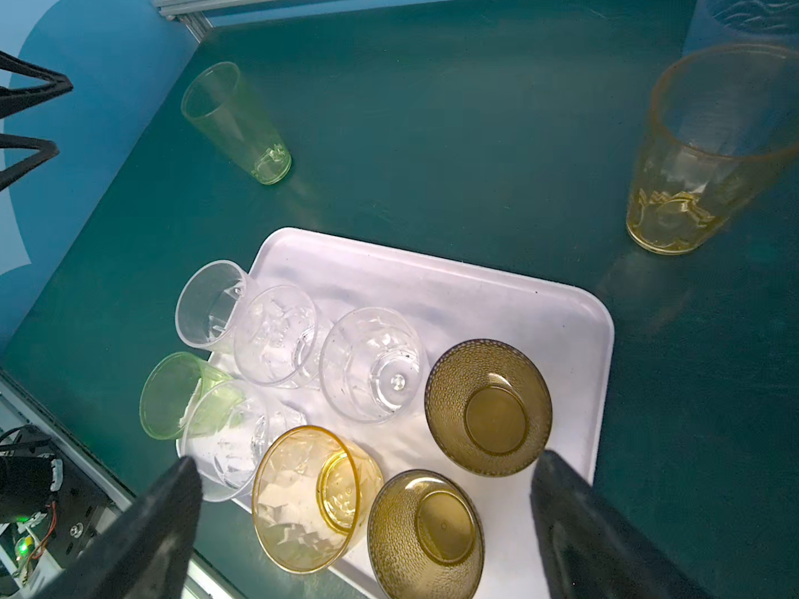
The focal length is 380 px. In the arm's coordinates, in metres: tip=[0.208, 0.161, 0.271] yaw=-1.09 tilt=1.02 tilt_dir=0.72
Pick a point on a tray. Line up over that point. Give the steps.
Tray: pixel (461, 302)
Going straight down, the gripper lands at: (457, 492)
Offset right in the image ≈ 0.012 m
Offset up in the image ≈ 0.154 m
Image right, in the arm's axes = (cos(yaw), sin(yaw)) = (cos(-1.09), sin(-1.09)) = (0.462, -0.887)
Image up, in the arm's axes = (-sin(yaw), cos(yaw)) = (0.887, 0.462)
Move = offset right · image right + offset up · image up = 0.012 · (0.462, -0.887) + 0.154 · (0.887, 0.462) = (0.142, 0.061) m
Target = tip + move = (0.208, 0.161) + (0.142, 0.061) = (0.350, 0.222) m
Distance to move = √(0.142² + 0.061²) = 0.155 m
Lined up before the move (within 0.02 m)? 0.155 ≥ 0.02, so no
